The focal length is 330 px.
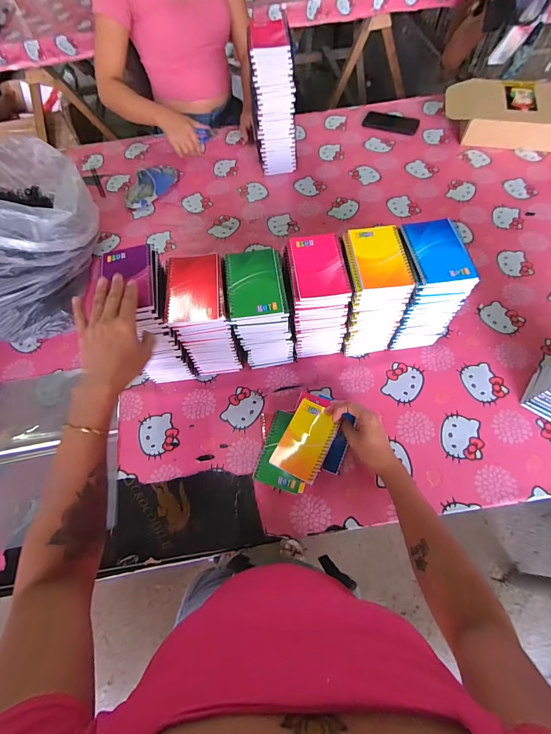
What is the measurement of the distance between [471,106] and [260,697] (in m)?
1.34

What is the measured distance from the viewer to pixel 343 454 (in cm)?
61.1

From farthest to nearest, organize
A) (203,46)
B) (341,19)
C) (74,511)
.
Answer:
1. (341,19)
2. (203,46)
3. (74,511)

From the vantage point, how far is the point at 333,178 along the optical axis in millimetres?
973

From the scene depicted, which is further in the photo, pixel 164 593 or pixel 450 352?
pixel 164 593

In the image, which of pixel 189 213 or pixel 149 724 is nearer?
pixel 149 724

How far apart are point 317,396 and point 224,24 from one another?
4.060ft

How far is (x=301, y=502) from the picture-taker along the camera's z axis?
1.921 ft

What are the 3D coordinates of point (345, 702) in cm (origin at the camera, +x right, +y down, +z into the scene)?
(4.5, 21.8, 21.6)

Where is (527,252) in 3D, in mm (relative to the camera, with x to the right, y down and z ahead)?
(615, -279, 812)

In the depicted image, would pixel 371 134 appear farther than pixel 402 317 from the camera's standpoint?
Yes

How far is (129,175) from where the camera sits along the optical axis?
3.429ft

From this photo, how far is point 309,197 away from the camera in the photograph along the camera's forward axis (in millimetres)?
948

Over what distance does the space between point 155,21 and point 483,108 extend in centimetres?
97.4

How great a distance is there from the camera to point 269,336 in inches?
23.10

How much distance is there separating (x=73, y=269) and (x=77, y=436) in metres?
0.53

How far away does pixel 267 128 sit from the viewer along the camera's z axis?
0.88 meters

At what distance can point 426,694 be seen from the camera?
22.2 centimetres

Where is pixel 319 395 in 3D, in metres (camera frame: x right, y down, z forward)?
(0.087, 0.057, 0.666)

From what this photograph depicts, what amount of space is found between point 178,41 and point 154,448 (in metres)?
1.22

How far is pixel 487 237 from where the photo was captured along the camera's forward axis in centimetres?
83.1

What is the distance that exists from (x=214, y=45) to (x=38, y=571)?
1.45m

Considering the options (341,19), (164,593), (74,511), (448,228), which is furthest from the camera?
(341,19)
